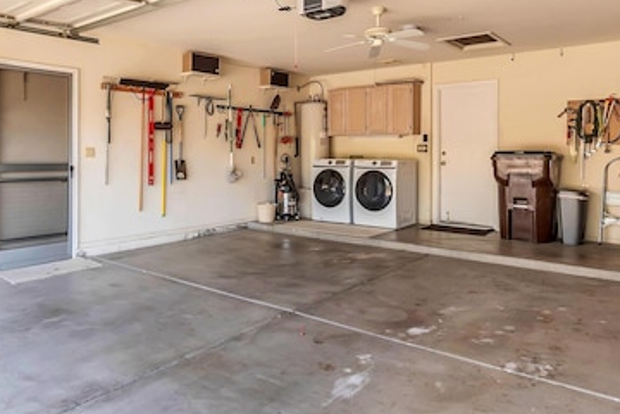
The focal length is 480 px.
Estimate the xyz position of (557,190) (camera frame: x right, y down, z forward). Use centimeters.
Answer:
(313, -25, 626)

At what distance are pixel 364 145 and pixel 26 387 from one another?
21.0 ft

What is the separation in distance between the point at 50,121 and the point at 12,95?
0.46m

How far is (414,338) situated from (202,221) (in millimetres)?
4308

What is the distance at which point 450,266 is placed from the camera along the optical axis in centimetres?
528

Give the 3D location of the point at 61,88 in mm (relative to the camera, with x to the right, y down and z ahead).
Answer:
(-2848, -1358, 5261)

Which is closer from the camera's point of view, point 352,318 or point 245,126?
point 352,318

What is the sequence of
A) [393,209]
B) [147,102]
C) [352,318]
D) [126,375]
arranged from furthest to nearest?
1. [393,209]
2. [147,102]
3. [352,318]
4. [126,375]

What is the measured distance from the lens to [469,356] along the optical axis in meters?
3.07

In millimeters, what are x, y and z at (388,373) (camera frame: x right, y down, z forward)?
(430, 906, 2838)

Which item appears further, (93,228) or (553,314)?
(93,228)

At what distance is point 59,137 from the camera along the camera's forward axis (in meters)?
5.30

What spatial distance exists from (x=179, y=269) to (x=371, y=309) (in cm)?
219

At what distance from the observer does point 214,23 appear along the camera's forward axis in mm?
4925

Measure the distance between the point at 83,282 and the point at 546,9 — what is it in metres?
5.11

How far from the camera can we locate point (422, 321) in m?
3.65

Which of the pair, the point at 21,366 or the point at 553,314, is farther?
the point at 553,314

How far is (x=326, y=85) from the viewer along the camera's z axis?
8341 millimetres

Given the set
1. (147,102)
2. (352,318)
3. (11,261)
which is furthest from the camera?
(147,102)

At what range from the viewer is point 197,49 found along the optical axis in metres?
6.25

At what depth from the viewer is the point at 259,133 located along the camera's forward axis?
7737 mm

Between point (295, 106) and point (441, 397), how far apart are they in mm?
6585

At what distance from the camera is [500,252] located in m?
5.48
